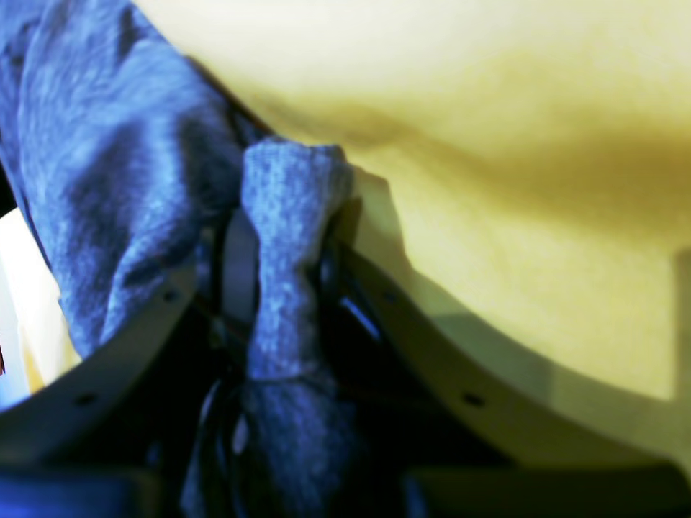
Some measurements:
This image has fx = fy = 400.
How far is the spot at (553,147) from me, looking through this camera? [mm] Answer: Somewhere near 88mm.
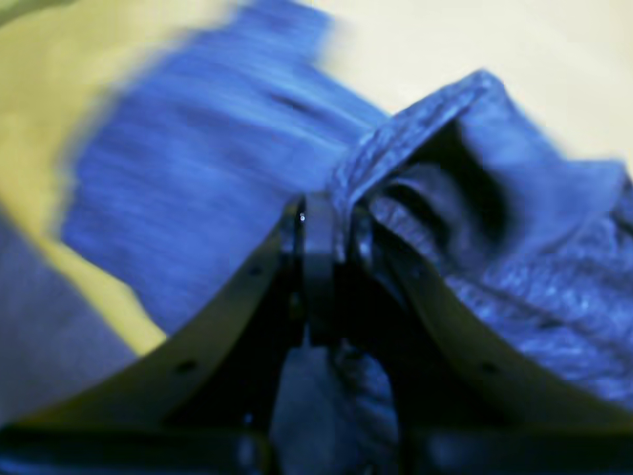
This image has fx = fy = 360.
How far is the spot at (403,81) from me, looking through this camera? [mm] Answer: Somewhere near 172mm.
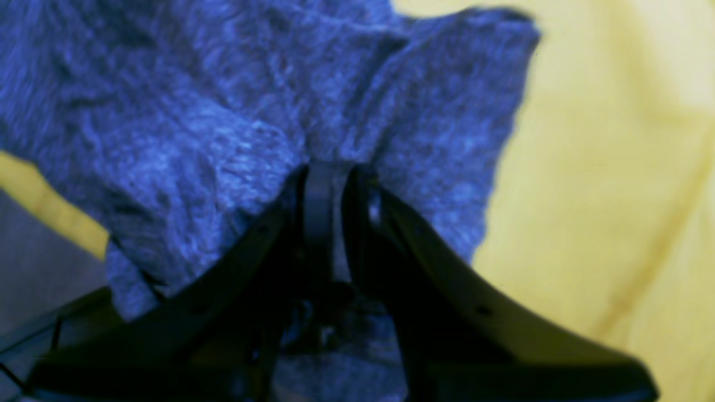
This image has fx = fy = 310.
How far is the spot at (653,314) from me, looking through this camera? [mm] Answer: Somewhere near 150mm.
